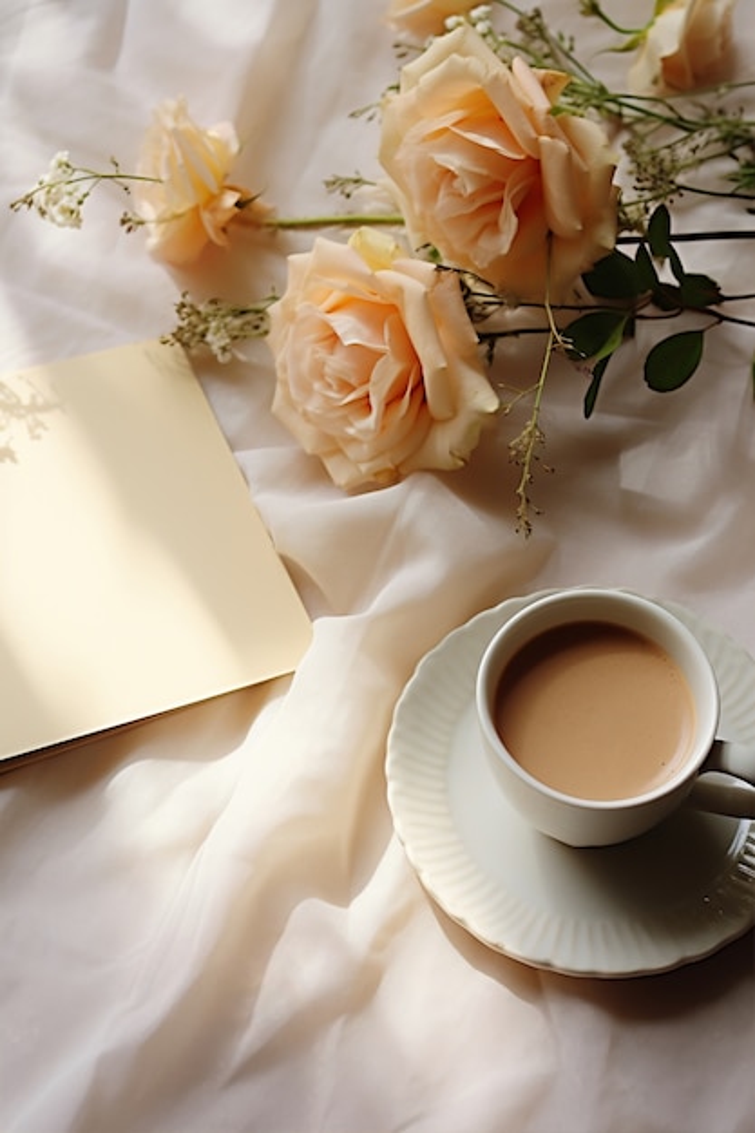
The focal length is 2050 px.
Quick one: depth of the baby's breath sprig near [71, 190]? 781 millimetres.
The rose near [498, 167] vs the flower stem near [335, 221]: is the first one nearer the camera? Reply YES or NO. YES.
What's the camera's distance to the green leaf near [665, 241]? 715 millimetres.
